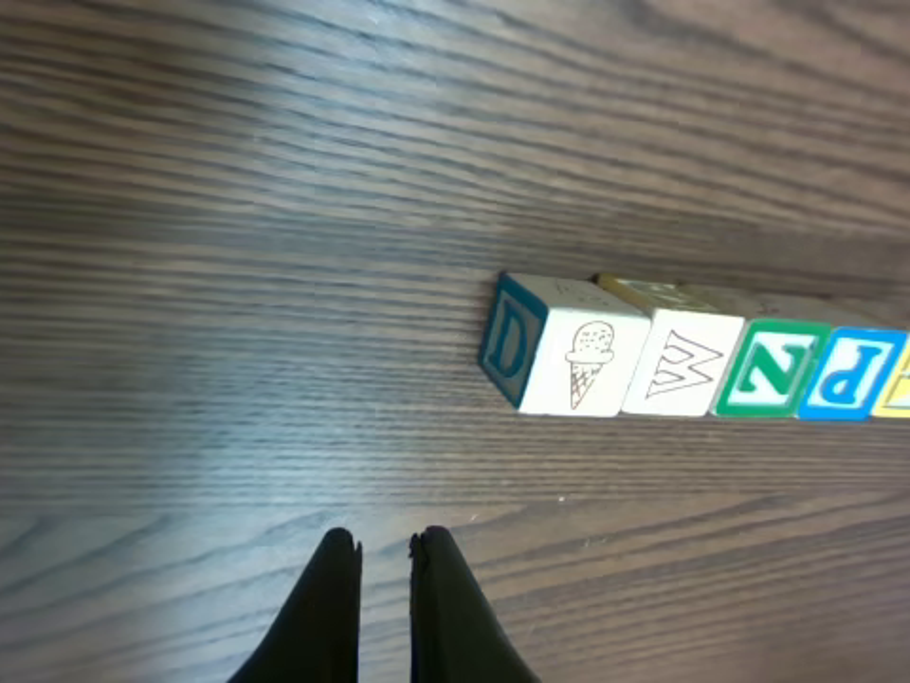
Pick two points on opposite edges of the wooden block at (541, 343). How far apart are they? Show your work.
Physical size ≈ 4.0 cm
Edge pixels: (488, 329), (634, 368)
Size in pixels = √((634 - 488)² + (368 - 329)²) = 151 px
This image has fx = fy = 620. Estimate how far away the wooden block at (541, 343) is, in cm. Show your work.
Distance = focal length × physical size / size in pixels = 620 × 4.0 / 151 = 16.4 cm
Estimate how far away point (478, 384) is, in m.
0.188
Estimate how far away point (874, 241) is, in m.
0.203
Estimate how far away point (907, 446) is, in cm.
25.1
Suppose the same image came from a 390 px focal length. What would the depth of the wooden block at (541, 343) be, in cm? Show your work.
Distance = focal length × physical size / size in pixels = 390 × 4.0 / 151 = 10.3 cm
